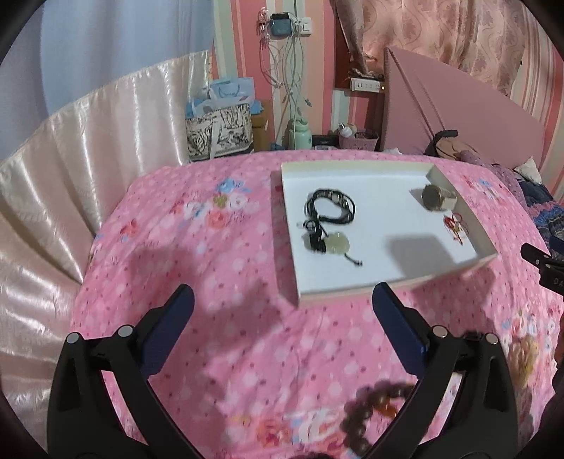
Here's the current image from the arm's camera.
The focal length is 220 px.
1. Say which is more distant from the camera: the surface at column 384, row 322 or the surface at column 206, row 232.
surface at column 206, row 232
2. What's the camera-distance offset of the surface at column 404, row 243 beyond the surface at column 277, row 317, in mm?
58
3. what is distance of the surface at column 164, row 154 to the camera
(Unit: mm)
471
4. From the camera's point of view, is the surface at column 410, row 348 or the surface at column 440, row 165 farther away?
surface at column 440, row 165
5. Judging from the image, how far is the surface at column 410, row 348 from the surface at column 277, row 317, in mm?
178
